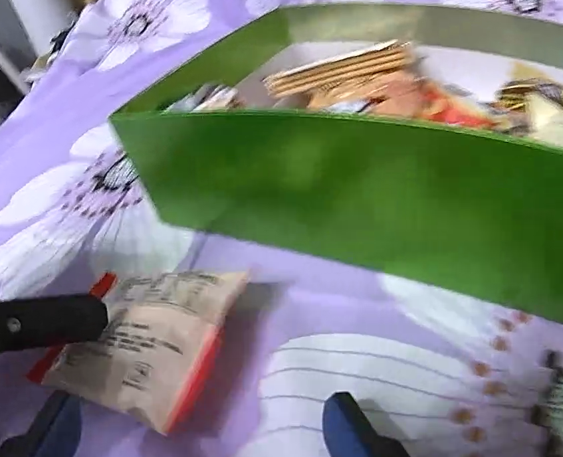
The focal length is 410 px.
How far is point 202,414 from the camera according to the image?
128 millimetres

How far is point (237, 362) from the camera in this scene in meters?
0.143

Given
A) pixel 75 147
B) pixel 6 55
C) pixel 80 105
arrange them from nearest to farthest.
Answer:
pixel 75 147
pixel 80 105
pixel 6 55

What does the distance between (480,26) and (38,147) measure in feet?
1.370

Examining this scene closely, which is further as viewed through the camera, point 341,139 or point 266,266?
point 266,266

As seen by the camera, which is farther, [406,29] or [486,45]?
[406,29]

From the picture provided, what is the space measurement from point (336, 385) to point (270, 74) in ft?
0.776

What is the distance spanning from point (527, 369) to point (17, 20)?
5.328 feet

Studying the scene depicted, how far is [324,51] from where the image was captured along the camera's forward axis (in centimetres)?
31.1

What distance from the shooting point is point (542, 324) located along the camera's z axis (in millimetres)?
132

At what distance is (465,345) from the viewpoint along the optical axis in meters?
0.133

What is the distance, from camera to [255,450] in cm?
11.5

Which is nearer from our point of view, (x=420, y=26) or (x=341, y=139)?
(x=341, y=139)

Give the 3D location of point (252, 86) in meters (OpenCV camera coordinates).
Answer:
(-0.017, -0.101, 0.277)

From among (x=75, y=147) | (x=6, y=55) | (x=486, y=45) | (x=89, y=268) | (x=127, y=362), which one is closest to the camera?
(x=127, y=362)

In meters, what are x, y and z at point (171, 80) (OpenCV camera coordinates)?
(-0.057, -0.084, 0.210)

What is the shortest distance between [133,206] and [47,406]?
0.568 feet

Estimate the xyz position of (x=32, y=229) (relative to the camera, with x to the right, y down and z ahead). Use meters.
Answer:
(-0.176, -0.004, 0.253)

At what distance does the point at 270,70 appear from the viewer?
29.5 centimetres

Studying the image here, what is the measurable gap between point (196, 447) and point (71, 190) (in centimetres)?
23.0

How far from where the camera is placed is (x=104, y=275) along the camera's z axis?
19.8cm

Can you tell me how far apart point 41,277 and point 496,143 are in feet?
0.766

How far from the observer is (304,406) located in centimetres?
12.5
